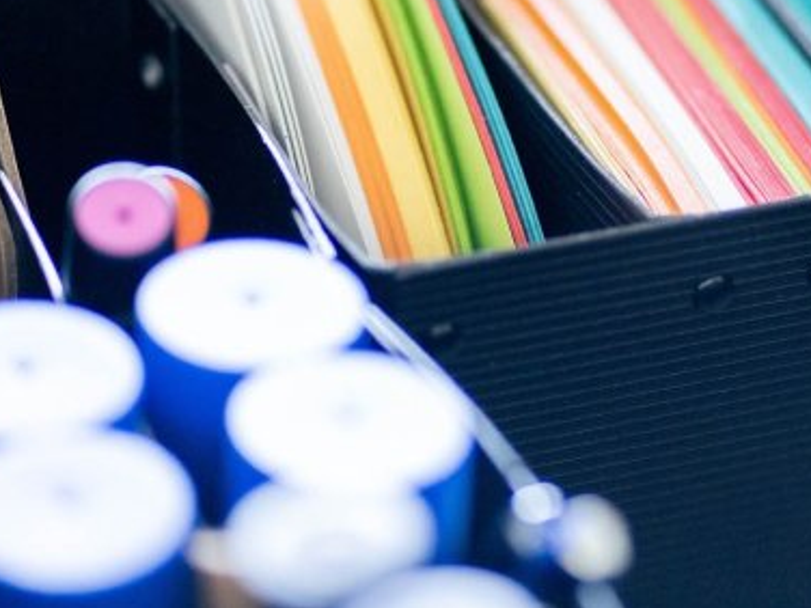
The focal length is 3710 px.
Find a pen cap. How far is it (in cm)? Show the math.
Pixel: (231, 337)
Endpoints: (154, 430), (305, 249)
Apparent span = √((305 - 154)² + (430 - 249)²) = 236 px
Real span ≈ 3.5 cm
Distance from the camera = focal length · real span / apparent span = 3710 · 3.5 / 236 = 55.0 cm
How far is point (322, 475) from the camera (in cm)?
51.9
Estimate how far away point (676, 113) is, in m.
0.655
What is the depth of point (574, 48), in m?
0.665
